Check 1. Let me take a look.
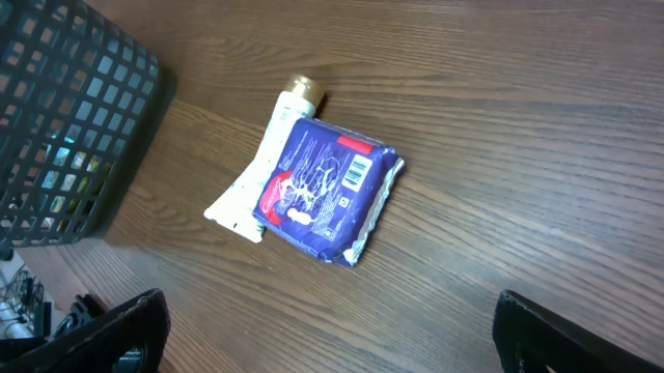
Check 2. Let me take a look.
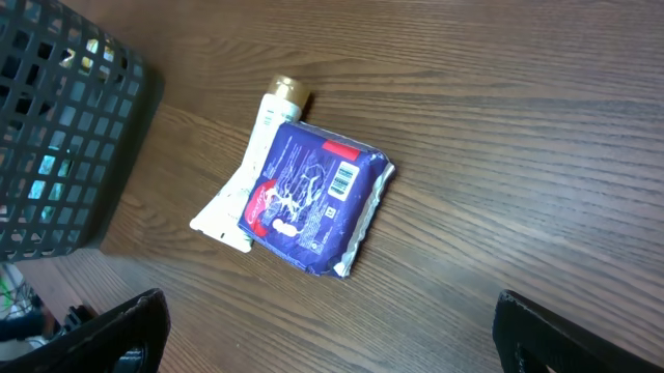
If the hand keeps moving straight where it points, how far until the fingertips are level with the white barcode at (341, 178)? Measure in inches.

8.2 inches.

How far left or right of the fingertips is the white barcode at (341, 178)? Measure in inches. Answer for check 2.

Right: 0.4 inches.

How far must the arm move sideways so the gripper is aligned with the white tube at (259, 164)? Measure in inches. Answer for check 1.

Left: 3.4 inches.

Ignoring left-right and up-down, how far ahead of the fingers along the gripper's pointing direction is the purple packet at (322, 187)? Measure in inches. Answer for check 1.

9.2 inches.

